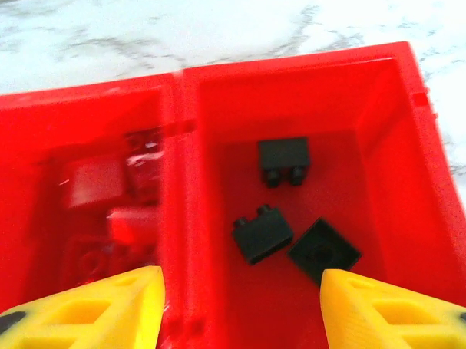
How distant is the small red plastic brick near (95, 184) from the gripper fingertips (millimeters)? Just the number. Answer: 139
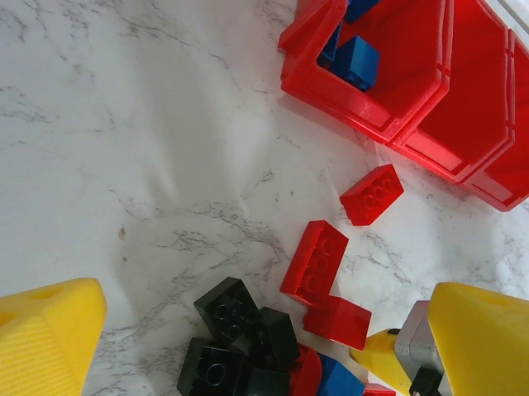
How distant is the red lego near (372, 195) from the gripper fingertips (millimeters)? Just the number. Answer: 223
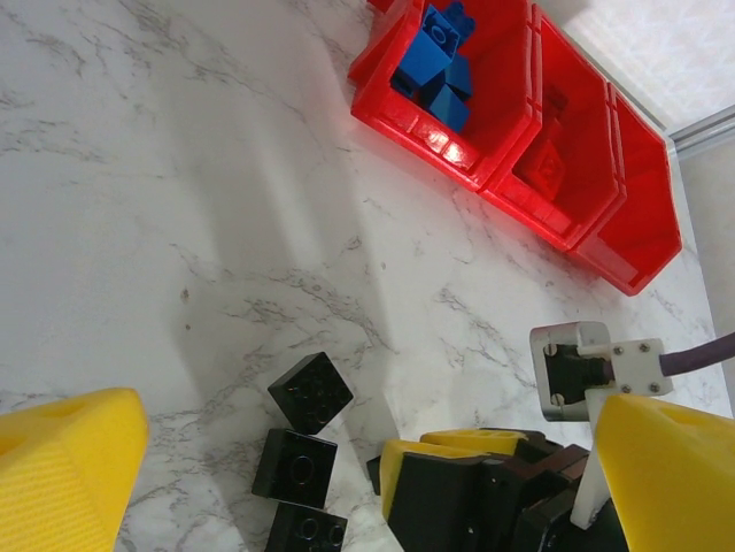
How distant is the blue lego near (448, 108) from the gripper fingertips (millimeters)? Just the number. Answer: 306
